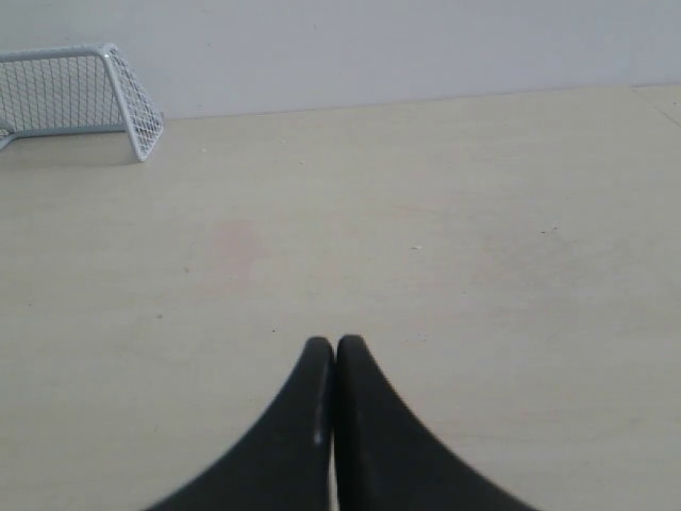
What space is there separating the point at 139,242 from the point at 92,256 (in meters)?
0.04

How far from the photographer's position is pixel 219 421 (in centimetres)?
29.8

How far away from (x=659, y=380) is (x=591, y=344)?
39 mm

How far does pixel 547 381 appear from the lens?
30.4cm

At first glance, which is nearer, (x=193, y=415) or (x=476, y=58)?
(x=193, y=415)

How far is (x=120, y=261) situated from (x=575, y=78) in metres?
0.56

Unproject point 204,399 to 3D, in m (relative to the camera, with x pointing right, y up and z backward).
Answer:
(-0.079, -0.097, -0.311)

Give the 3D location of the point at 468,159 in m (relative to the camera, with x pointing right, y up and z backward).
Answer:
(0.132, 0.077, -0.535)

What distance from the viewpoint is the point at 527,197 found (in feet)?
1.53

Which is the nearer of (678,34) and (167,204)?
(167,204)

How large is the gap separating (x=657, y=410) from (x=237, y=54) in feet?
1.83

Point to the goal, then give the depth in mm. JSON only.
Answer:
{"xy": [80, 95], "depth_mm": 645}

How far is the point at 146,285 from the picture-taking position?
0.40 meters

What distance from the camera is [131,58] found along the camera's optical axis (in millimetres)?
645

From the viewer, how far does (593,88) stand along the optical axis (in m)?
0.65

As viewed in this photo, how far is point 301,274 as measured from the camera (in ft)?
1.32

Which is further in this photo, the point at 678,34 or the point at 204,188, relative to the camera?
the point at 678,34

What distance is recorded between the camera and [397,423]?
81 millimetres
